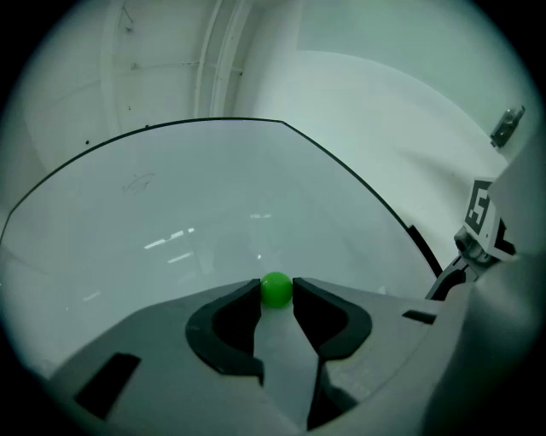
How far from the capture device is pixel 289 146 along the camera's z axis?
0.997 feet

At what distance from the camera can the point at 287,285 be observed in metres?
0.103

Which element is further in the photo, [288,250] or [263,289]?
[288,250]

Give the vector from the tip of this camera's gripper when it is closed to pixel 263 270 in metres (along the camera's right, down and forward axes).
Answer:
(-0.018, -0.005, 0.001)

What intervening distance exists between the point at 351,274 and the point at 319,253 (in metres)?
0.047

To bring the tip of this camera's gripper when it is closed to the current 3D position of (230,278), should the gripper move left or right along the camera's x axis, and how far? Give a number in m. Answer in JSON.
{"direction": "left", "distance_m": 0.045}

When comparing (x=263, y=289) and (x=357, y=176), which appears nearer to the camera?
(x=263, y=289)

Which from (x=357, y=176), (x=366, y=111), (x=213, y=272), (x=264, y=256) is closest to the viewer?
(x=213, y=272)

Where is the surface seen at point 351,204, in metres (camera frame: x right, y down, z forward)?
(0.141, -0.023, 0.216)

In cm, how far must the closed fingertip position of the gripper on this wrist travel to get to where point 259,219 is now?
6.6

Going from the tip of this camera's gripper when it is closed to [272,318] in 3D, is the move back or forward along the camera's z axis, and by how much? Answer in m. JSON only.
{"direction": "back", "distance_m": 0.022}

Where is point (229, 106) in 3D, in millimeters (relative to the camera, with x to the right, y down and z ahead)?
(-682, -1690, 1533)

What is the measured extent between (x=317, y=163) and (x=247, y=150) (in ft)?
0.536

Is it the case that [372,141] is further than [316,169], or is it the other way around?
[372,141]

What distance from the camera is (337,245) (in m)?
0.149

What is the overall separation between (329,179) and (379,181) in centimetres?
62.0

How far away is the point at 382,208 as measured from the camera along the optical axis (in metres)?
0.254

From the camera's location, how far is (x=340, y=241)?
0.509ft

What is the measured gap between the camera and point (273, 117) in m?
1.081

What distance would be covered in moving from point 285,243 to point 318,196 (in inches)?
4.32

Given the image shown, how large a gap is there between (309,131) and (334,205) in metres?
0.921

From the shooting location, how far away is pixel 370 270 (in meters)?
0.138

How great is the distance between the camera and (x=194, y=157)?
183 millimetres

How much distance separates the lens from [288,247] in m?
0.132

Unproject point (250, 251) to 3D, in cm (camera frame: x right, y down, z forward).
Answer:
(-2.2, 3.3, 11.9)

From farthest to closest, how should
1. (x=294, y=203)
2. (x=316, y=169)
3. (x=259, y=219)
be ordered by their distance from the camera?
(x=316, y=169) > (x=294, y=203) > (x=259, y=219)
